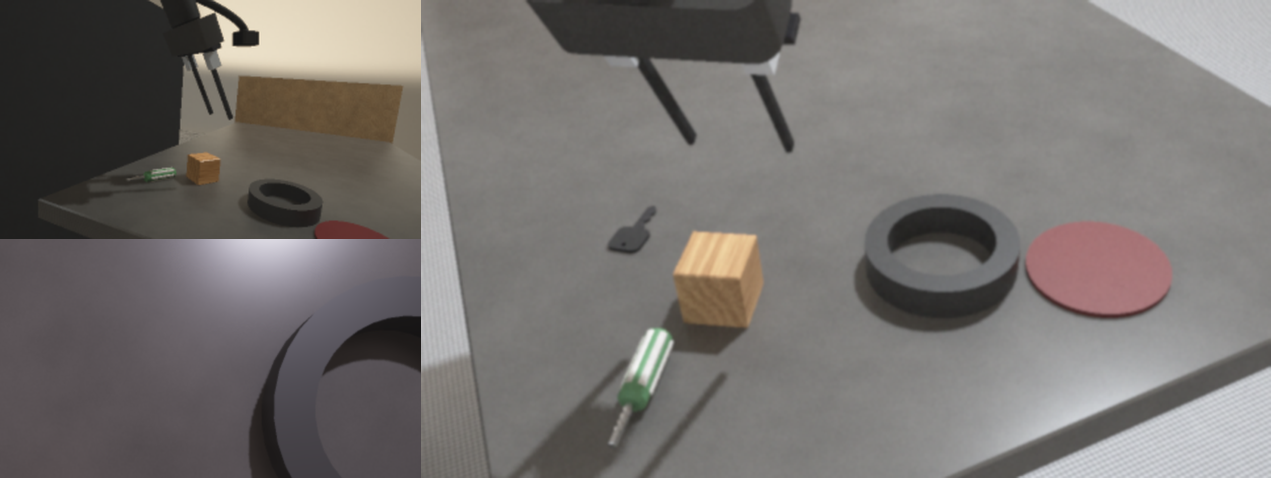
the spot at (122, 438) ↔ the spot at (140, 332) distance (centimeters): 5
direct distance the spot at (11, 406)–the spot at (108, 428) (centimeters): 4
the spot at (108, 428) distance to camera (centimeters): 24
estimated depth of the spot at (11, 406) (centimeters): 24
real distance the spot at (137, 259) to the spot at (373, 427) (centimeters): 12
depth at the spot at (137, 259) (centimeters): 26
